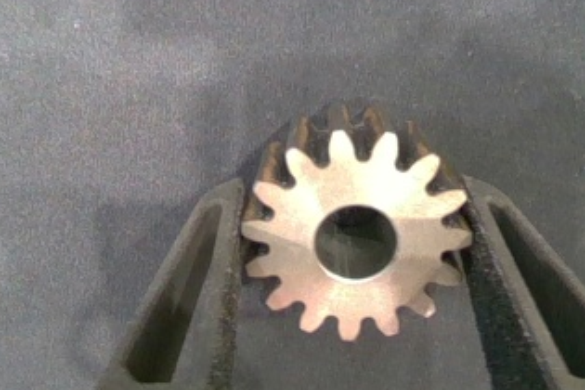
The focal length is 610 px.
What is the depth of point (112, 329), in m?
0.15
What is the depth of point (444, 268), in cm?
11.1
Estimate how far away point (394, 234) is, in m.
0.11
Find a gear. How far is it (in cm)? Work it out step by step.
Location: (340, 242)
Endpoints: (255, 196), (452, 250)
Size in the image = sqrt((452 - 255)**2 + (250 - 196)**2) = 204 px
Real size ~ 3.7 cm
Depth = focal length * real size / size in the image = 610 * 3.7 / 204 = 11.1 cm
